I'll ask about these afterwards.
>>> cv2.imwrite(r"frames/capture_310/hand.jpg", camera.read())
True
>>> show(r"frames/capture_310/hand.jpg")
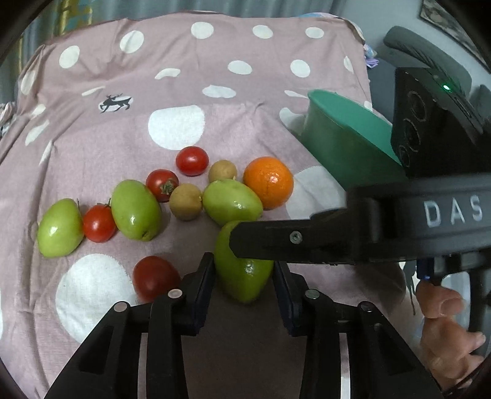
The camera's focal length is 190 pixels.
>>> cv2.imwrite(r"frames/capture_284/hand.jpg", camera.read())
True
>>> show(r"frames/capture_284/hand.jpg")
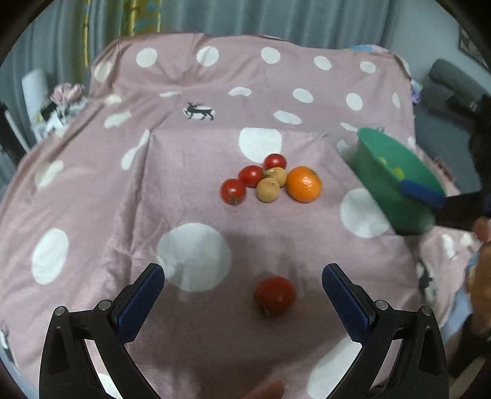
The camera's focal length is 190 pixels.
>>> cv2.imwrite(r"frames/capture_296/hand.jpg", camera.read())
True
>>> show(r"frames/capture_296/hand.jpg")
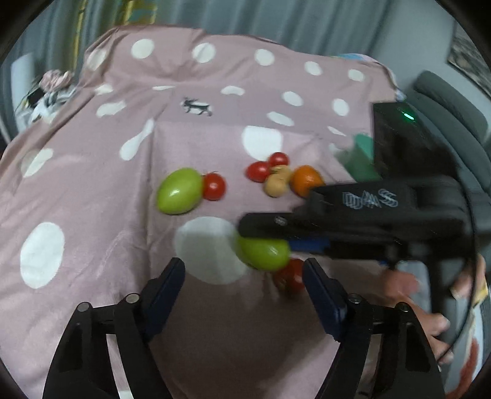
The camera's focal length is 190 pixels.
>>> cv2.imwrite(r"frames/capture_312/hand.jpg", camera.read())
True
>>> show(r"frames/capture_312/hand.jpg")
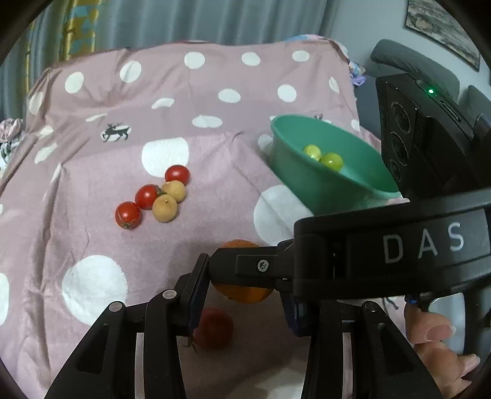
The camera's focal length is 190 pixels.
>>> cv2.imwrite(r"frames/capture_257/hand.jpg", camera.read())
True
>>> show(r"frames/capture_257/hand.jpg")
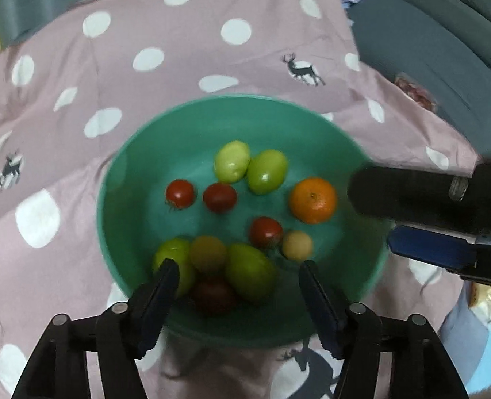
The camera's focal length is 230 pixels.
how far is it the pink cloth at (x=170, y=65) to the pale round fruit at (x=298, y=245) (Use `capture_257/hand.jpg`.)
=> 40.4 cm
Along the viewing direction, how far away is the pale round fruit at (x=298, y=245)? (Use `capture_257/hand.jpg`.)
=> 16.9 cm
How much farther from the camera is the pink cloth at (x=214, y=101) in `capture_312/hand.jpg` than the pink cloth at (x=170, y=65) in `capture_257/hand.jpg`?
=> 9.0 cm
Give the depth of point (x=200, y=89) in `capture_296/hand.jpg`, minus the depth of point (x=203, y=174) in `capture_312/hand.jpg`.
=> 19.0 cm
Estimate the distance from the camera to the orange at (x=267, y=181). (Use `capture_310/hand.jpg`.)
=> 13.4 cm
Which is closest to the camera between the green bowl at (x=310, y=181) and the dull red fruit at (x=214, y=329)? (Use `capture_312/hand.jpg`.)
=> the dull red fruit
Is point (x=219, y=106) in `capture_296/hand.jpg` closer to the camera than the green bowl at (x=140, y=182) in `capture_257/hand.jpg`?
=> no
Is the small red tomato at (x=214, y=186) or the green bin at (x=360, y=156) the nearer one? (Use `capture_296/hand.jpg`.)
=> the small red tomato
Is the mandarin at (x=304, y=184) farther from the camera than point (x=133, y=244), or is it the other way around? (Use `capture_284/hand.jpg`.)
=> the mandarin at (x=304, y=184)
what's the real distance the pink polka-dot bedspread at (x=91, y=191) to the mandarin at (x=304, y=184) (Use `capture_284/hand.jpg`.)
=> 26.2 cm
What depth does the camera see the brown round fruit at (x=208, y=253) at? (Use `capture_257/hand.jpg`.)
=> 14.5 cm
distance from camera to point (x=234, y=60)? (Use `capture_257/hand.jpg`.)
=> 39.6 cm
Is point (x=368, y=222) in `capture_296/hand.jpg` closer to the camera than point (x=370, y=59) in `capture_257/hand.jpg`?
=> yes
